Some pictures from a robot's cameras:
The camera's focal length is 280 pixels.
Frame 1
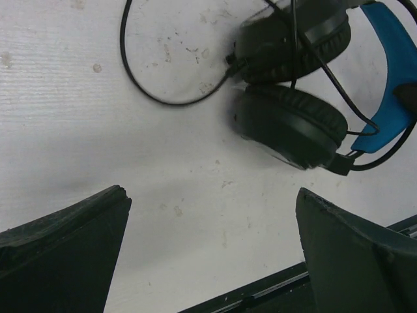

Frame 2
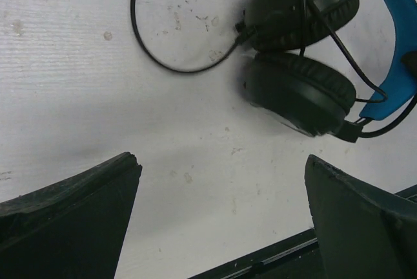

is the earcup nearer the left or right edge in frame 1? right
